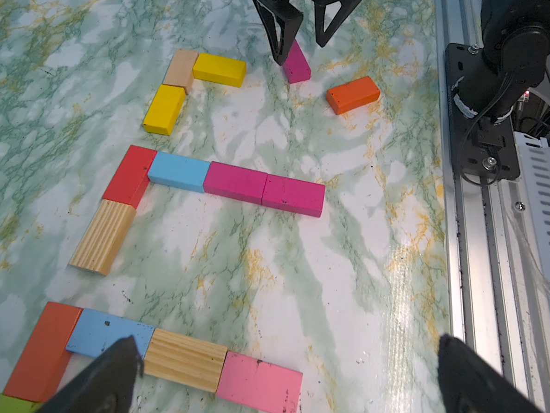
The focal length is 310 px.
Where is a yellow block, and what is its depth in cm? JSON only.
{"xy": [218, 69], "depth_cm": 38.9}
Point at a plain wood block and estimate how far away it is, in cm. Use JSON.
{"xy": [184, 360], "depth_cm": 23.8}
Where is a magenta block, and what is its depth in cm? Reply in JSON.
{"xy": [259, 385], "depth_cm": 23.3}
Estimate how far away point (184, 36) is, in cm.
43.8
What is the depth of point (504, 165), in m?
0.34
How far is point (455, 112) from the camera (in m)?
0.38
